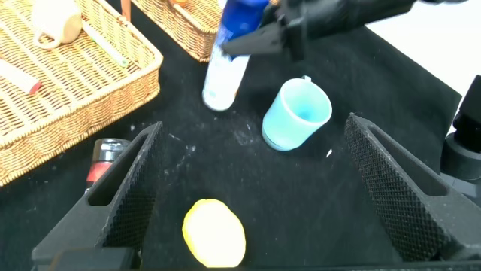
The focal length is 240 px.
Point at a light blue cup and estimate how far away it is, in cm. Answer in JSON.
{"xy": [284, 116], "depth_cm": 33.2}
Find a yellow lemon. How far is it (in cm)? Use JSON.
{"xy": [213, 229], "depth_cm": 25.4}
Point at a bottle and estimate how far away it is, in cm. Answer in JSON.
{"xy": [243, 10], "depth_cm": 25.6}
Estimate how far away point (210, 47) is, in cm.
42.9
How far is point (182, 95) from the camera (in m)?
0.397
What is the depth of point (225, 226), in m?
0.259
